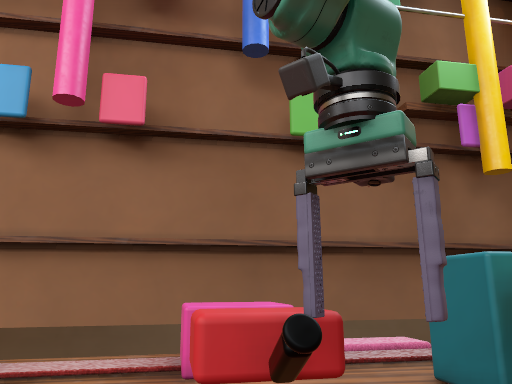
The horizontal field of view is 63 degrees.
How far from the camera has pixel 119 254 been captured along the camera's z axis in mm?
1772

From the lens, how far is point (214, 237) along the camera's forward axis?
186.5 cm

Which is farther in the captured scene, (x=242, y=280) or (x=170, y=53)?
(x=170, y=53)

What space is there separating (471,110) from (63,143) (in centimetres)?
191.4

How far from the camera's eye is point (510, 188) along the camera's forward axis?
222.3cm

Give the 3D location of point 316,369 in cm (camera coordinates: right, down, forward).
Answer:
(5.4, 15.9, 37.1)

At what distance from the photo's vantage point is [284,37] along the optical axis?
32.4cm

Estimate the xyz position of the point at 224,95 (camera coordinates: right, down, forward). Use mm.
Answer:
(-153, -470, 2026)

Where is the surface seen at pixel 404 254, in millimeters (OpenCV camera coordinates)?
(722, 304, 2023)

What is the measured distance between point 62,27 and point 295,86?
5.546ft

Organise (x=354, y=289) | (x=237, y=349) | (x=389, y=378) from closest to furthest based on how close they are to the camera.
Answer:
(x=237, y=349), (x=389, y=378), (x=354, y=289)

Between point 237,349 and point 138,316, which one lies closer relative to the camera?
point 237,349

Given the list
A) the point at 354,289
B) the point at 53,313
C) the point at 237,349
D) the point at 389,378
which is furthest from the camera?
the point at 354,289

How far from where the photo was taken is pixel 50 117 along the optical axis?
1843mm

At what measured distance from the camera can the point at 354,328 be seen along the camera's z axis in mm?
2942

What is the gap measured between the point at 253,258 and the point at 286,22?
5.333 ft

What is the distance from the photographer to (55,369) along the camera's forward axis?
72.2 cm

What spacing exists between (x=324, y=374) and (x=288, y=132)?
1.738 metres

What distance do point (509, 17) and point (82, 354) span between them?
10.858 ft

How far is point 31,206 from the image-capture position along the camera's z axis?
1.747m

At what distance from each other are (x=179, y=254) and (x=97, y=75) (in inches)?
35.91

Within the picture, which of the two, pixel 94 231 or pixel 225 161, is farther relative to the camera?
pixel 225 161

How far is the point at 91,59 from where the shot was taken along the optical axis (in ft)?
6.356
